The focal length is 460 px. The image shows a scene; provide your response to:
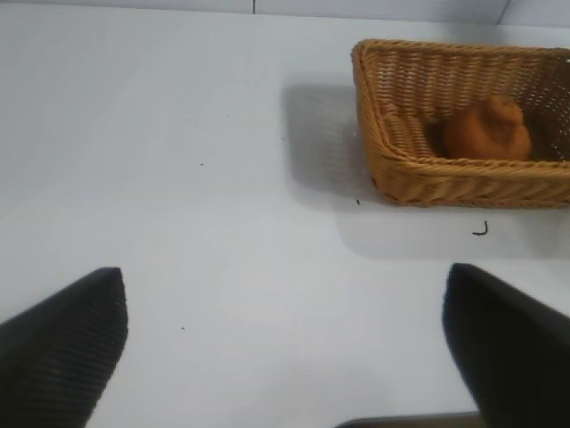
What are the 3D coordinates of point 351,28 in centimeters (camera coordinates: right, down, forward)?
(9.0, -25.7, 68.8)

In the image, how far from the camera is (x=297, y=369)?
1.190 ft

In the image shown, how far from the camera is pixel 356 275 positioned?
42.2cm

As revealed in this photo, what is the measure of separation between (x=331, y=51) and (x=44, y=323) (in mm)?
616

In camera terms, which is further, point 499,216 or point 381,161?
point 499,216

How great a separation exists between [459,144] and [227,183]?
0.256 m

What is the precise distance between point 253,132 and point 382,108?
156 millimetres

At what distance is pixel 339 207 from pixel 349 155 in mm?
78

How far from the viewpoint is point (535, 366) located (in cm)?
8.5

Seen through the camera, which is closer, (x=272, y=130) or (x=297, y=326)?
(x=297, y=326)

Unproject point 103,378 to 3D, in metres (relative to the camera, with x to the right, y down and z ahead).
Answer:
(-0.045, 0.042, 0.111)

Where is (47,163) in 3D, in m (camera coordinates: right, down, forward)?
(-0.247, -0.039, 0.471)

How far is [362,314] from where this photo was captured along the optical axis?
398 millimetres

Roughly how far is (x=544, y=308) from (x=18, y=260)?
0.418 m

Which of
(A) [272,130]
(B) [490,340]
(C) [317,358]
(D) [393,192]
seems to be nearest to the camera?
(B) [490,340]

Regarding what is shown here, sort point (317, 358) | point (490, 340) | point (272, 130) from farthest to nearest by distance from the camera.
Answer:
point (272, 130) → point (317, 358) → point (490, 340)

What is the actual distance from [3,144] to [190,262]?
0.247 meters

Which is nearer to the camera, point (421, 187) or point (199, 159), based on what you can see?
point (421, 187)

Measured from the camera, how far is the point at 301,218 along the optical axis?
458 millimetres

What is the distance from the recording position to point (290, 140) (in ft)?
1.728

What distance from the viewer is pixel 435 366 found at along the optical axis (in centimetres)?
37.5

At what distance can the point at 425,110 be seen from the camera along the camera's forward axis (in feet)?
1.824

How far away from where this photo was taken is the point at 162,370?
352 millimetres
